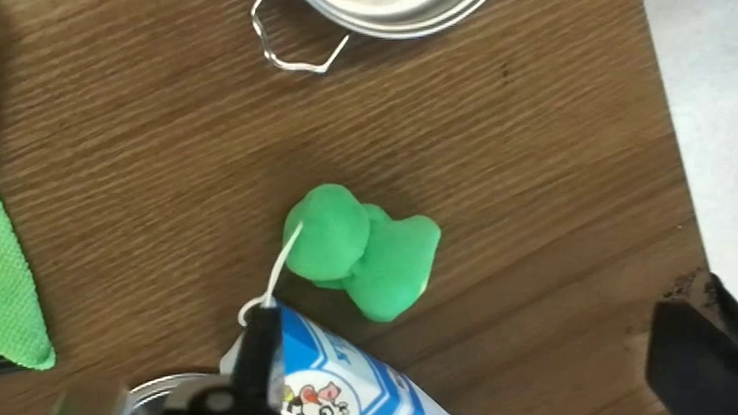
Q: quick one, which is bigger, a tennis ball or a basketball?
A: A basketball is bigger than a tennis ball.
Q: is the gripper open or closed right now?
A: It looks open, with the dark fingers spread well apart.
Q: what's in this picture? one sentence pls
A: A lumpy green object sits on a brown wood-grain surface near a blue and white printed item with a white string, with metal containers and a green cloth partly in view.
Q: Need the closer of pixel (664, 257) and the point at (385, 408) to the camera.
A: The point at (385, 408).
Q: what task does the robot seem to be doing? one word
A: Picking
